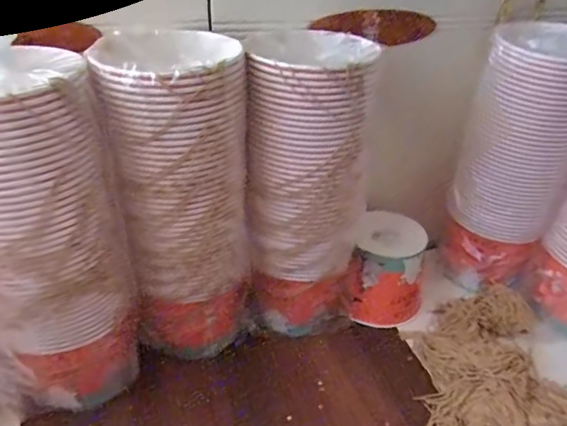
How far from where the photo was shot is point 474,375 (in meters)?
0.64

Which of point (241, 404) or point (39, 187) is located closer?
point (39, 187)

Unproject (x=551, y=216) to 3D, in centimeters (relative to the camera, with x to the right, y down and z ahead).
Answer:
(41.1, 0.5, 70.4)

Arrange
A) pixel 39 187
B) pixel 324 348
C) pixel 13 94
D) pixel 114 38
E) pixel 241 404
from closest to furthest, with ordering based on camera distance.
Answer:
pixel 13 94
pixel 39 187
pixel 114 38
pixel 241 404
pixel 324 348

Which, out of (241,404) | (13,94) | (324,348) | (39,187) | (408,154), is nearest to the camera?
(13,94)

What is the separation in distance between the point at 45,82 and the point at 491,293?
0.69 metres

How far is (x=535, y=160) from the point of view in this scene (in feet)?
2.25

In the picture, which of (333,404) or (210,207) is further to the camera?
(333,404)

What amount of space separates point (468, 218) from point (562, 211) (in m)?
0.13

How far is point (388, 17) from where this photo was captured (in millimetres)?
635

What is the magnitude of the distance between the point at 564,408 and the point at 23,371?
67.8 cm

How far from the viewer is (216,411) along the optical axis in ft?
2.03

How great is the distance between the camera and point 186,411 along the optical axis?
0.61 metres

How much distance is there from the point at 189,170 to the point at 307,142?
0.14 m

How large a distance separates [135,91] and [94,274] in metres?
0.21

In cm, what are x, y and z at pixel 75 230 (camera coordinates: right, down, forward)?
(-21.0, 1.8, 46.5)

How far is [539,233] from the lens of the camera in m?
0.72

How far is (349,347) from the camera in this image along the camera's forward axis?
724mm

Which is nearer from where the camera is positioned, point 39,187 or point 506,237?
point 39,187

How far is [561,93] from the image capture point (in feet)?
2.04

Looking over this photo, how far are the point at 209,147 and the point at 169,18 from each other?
56.6 cm

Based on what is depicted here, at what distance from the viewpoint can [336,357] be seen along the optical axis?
70.5cm

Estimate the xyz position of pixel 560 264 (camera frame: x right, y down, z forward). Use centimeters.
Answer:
(42.9, 7.9, 71.2)
